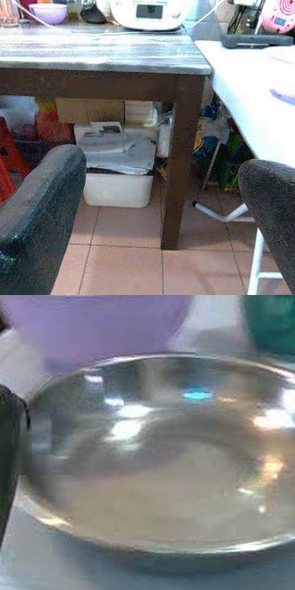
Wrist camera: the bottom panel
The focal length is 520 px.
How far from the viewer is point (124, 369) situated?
0.289 metres

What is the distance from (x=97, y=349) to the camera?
1.027 feet

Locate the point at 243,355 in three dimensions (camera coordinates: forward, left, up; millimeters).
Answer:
(376, -70, 64)

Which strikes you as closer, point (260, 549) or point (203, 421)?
point (260, 549)

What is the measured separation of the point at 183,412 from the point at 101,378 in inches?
1.90

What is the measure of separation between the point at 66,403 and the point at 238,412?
0.299 ft

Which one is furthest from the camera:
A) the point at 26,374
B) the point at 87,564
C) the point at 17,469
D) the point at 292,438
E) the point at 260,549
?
the point at 26,374

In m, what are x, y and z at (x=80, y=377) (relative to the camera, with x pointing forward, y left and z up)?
(0.276, 0.035, 0.035)

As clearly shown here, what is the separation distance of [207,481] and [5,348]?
23.8cm

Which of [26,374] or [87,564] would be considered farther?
[26,374]

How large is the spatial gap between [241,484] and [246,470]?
1.1 cm

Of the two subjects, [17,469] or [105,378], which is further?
[105,378]

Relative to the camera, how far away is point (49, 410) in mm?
256

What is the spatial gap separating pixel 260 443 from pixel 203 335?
0.596ft

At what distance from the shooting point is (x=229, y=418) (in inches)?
11.02

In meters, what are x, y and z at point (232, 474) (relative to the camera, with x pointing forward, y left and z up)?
(0.246, -0.040, -0.014)

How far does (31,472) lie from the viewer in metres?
0.221

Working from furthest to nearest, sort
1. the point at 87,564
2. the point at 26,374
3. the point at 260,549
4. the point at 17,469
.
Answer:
the point at 26,374, the point at 87,564, the point at 260,549, the point at 17,469

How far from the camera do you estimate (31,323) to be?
1.038 feet

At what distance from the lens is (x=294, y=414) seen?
0.262 m

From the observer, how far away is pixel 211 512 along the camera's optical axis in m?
0.225

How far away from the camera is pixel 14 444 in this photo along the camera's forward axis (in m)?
0.095

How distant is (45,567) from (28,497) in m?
0.030
